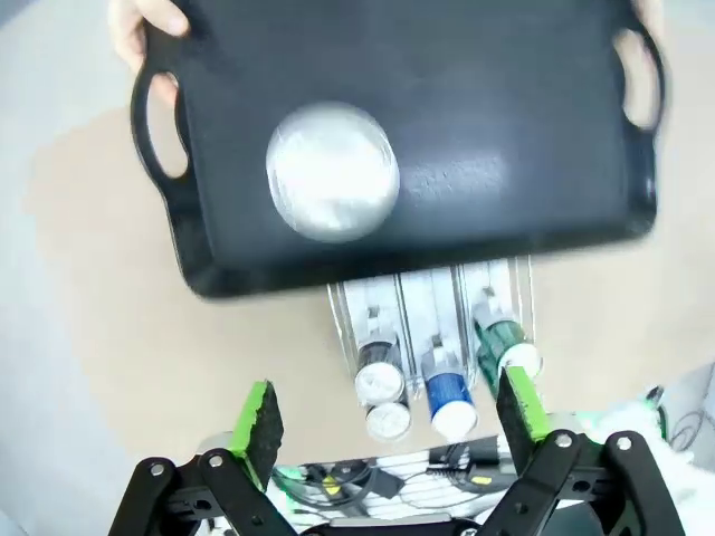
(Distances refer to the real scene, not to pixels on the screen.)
The distance separating point <277, 379> and point <449, 420> is roughly 0.266 meters.
The depth at point <559, 48> is 0.257 meters.
In this image, the depth of point <449, 420> is roughly 0.410 meters.
